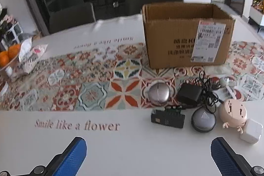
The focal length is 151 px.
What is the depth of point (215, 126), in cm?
30.1
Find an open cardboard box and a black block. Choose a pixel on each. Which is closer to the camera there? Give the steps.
Open cardboard box: pixel (187, 36), depth ~ 33.7 cm
Black block: pixel (168, 119), depth ~ 30.0 cm
Compare the depths: 30.0 < 33.7
Closer: black block
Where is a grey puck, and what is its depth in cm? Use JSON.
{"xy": [202, 122], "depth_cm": 28.3}
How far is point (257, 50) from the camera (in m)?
0.46
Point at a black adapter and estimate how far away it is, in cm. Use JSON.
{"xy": [189, 94], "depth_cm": 32.7}
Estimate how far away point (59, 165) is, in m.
0.07
